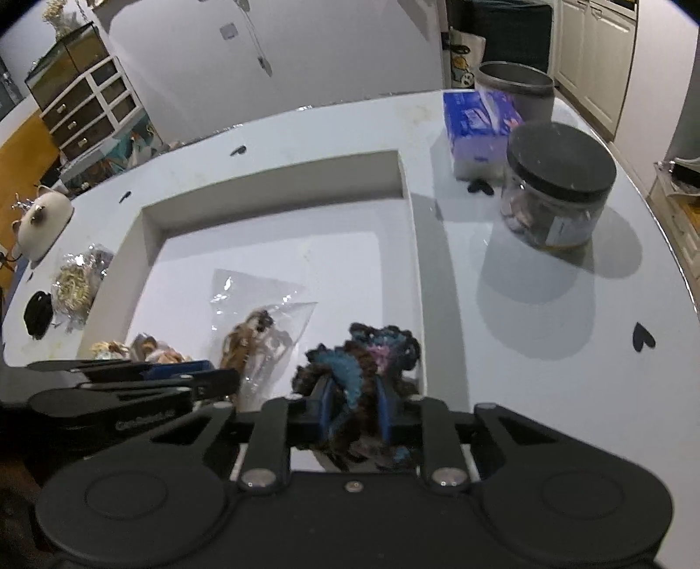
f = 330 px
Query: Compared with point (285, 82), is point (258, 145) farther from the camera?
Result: no
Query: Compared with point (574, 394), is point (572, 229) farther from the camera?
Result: yes
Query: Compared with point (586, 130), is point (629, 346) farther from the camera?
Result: no
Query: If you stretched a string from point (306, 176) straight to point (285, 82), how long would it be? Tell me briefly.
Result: Just about 91.6 cm.
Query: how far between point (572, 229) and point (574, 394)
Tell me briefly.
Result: Around 12.9 cm, point to point.
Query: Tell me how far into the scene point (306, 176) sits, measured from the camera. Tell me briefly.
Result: Maybe 30.3 cm.
